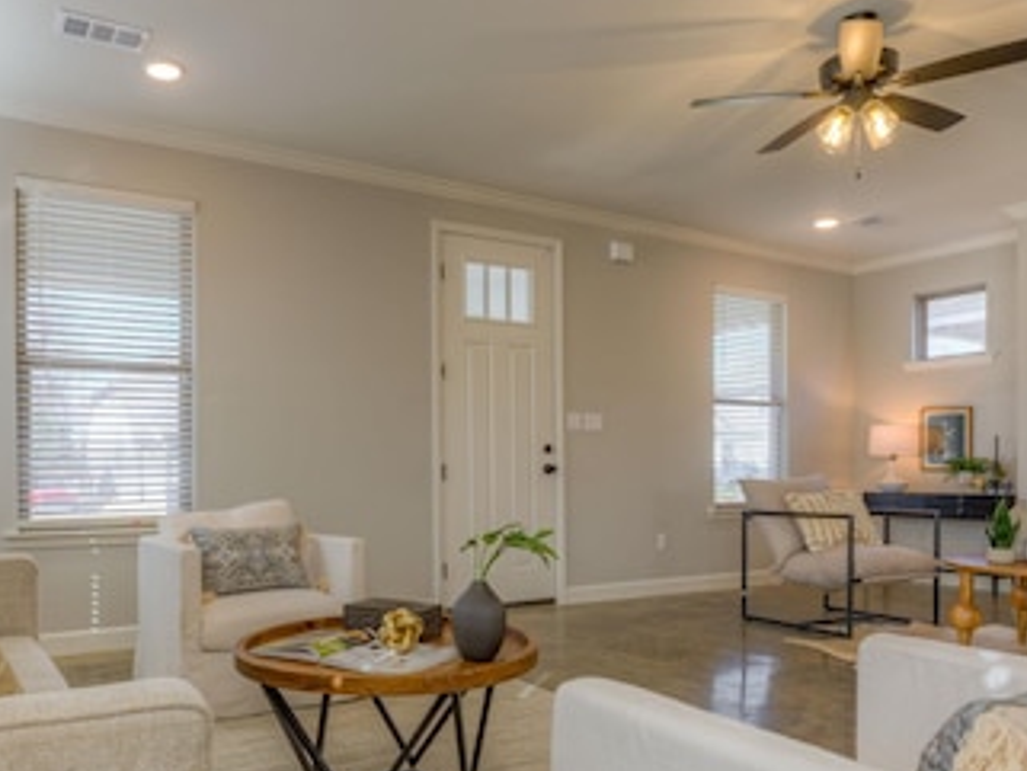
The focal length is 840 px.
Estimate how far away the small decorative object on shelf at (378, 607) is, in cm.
246.1
